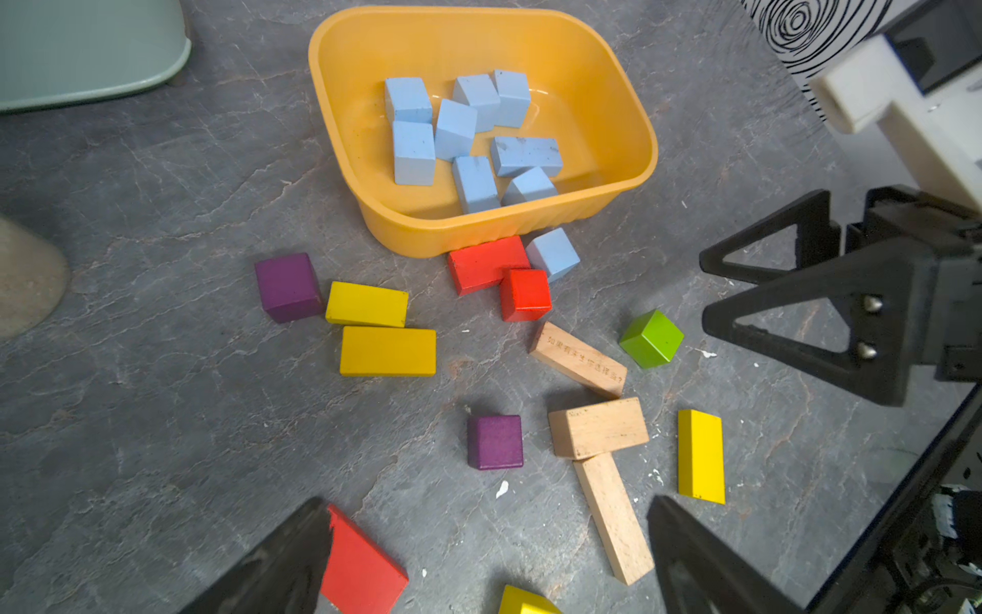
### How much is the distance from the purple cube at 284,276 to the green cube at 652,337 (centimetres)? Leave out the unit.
25.8

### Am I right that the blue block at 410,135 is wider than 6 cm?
no

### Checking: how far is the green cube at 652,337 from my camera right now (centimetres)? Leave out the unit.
26.4

